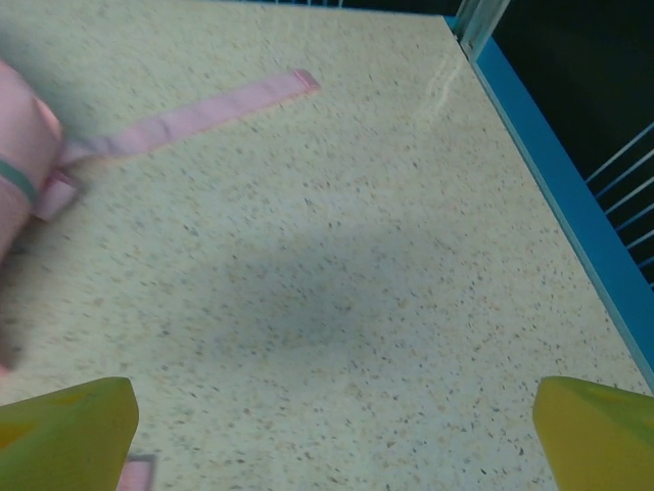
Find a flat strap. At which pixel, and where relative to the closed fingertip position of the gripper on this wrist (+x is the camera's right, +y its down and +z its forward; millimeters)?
[194, 113], offset (-108, -144, 225)

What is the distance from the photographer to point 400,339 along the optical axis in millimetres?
257

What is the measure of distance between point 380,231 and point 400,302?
0.185 ft

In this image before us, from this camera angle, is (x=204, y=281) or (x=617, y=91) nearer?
(x=204, y=281)

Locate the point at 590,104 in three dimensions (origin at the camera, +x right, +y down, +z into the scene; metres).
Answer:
(0.246, -0.136, 0.372)

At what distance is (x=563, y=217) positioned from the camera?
348 millimetres

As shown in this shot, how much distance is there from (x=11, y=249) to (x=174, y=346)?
11.6 centimetres

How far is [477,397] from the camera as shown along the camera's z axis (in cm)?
24.7

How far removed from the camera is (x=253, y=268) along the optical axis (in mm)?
262

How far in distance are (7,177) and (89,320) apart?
0.284 ft

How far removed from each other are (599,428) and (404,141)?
30.7 centimetres

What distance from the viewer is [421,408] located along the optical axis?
0.237 meters

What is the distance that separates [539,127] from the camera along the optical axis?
0.410 metres

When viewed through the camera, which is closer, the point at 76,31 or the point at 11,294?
the point at 11,294

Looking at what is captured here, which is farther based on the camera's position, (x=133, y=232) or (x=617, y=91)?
(x=617, y=91)

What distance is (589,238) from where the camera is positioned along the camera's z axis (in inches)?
13.47

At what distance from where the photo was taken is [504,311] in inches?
11.12

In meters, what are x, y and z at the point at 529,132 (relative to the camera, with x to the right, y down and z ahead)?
(0.204, -0.119, 0.403)
